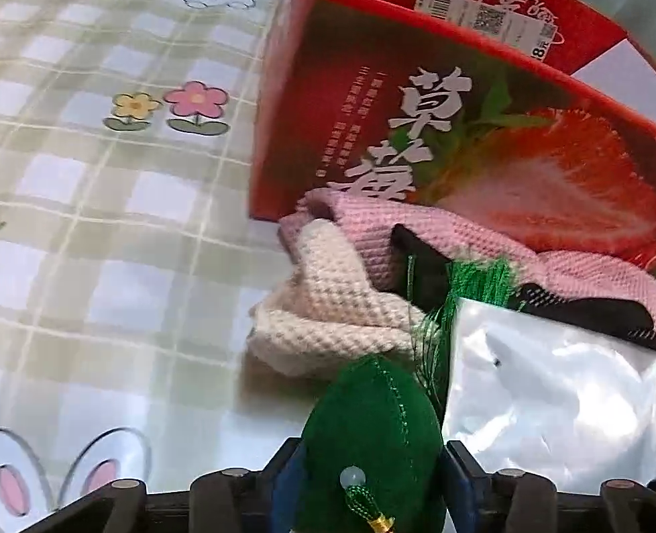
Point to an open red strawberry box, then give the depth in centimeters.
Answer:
(513, 148), 22.0 centimeters

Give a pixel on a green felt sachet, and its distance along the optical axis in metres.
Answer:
[373,448], 0.137 metres

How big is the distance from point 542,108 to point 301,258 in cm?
12.7

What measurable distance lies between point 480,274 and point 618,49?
13.38 inches

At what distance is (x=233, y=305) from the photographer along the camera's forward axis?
22.2 cm

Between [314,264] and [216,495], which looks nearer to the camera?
[216,495]

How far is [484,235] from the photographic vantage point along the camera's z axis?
0.253m

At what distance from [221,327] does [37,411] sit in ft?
0.288

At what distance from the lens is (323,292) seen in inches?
6.79

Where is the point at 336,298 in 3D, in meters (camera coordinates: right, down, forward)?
(0.003, 0.011, 0.172)

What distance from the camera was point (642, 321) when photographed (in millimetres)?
250

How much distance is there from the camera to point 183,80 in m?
0.314

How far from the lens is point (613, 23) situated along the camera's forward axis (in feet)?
1.201

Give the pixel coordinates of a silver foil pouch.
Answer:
(561, 393)

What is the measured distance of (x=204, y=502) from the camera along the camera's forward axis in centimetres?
8.6

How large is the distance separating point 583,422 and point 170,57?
1.127 feet

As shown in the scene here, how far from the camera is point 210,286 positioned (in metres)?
0.224

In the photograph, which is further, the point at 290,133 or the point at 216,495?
the point at 290,133

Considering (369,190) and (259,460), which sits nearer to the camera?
(259,460)

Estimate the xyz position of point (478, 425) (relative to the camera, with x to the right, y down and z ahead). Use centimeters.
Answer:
(5.7, 6.0, 17.6)

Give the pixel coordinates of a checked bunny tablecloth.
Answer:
(46,213)
